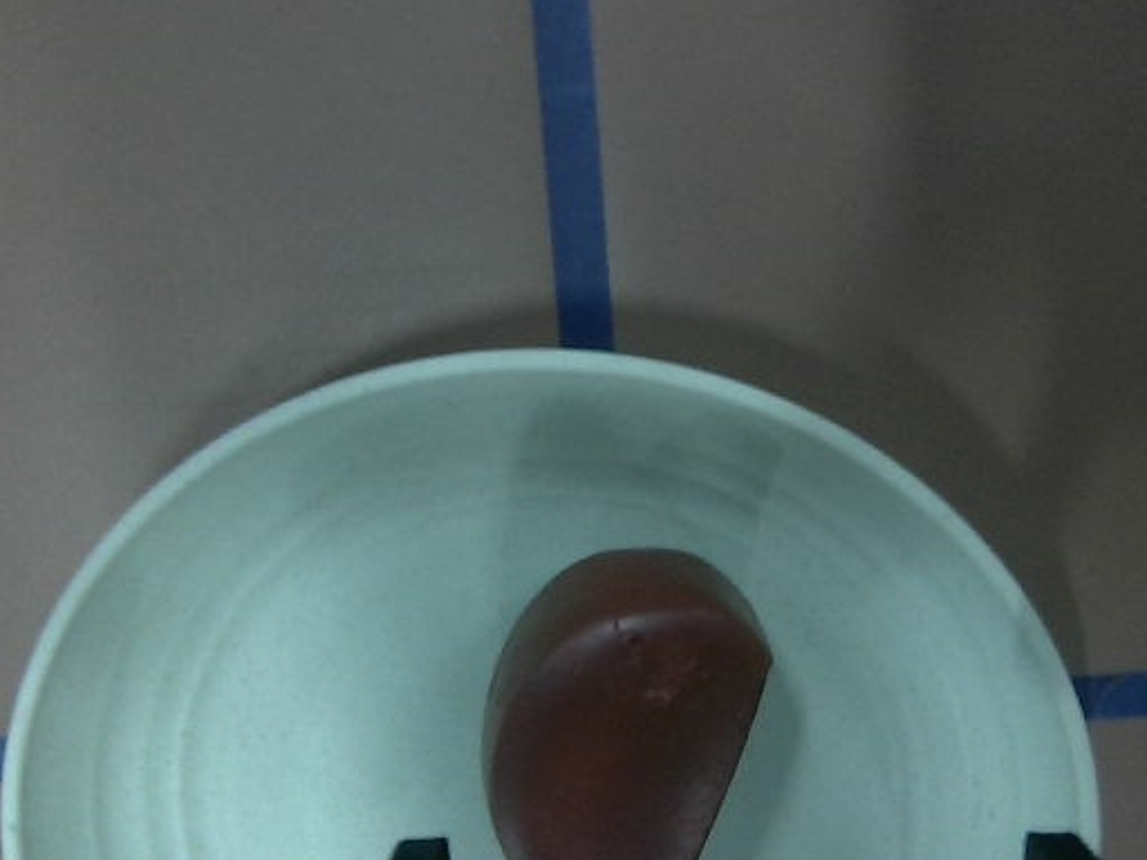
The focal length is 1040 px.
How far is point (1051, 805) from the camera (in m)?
0.191
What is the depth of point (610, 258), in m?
0.186
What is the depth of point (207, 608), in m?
0.194
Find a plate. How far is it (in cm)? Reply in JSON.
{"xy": [254, 695], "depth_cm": 20.3}
